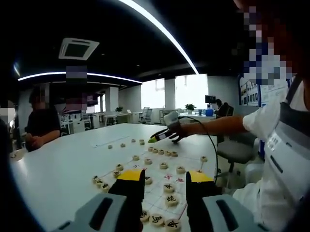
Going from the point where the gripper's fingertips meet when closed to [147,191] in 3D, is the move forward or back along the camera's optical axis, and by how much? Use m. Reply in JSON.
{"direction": "forward", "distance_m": 0.081}

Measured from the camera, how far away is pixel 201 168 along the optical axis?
292mm

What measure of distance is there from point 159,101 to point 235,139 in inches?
185.29

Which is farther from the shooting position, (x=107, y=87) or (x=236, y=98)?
(x=107, y=87)

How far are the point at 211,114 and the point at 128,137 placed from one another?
80.36 inches

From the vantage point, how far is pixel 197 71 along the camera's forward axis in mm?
3875

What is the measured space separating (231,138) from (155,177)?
121.7 cm

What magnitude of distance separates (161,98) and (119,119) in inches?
97.33

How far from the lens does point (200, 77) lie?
13.594 feet

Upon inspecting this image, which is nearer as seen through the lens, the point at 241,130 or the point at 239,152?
the point at 241,130

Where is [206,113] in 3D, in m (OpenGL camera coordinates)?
(1.027, 0.248, -2.220)

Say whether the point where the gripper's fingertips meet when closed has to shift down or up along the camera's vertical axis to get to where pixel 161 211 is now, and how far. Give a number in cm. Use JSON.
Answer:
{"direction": "down", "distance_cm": 12.1}

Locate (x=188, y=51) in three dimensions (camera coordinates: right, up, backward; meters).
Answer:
(0.853, 2.314, -2.599)

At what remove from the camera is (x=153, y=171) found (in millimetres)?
295

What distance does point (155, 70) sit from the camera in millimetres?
4311

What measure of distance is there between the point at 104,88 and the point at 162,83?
3.988m

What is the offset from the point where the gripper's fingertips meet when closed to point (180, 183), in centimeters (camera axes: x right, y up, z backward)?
(5.1, -10.6, -10.9)

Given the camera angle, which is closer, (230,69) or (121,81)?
(230,69)

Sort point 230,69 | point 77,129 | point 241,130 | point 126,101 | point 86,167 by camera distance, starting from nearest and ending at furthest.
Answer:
1. point 86,167
2. point 241,130
3. point 77,129
4. point 230,69
5. point 126,101

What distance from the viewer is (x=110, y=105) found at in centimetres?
588.4

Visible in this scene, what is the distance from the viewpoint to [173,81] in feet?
15.976

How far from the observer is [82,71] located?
269.7 cm

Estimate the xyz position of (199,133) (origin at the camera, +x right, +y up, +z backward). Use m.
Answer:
(0.191, -0.047, -0.498)

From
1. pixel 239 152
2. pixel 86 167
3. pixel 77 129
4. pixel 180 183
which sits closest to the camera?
pixel 180 183

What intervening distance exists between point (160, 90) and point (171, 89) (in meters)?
0.635

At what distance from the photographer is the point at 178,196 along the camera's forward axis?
0.188 metres

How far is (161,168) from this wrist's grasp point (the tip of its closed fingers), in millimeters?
207
